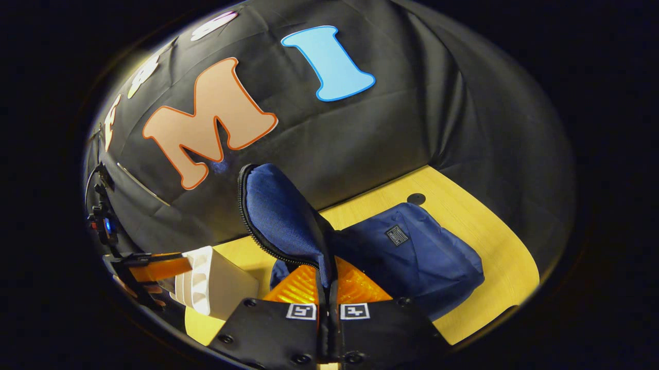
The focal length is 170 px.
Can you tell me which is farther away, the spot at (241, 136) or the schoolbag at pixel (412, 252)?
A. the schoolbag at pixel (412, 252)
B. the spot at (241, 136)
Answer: B.
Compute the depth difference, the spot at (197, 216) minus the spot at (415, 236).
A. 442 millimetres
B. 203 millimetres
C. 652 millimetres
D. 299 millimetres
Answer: B.
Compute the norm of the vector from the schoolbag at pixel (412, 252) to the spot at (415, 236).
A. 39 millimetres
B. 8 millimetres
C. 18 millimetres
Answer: A.
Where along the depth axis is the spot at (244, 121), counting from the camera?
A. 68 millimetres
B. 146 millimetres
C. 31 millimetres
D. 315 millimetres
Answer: D.
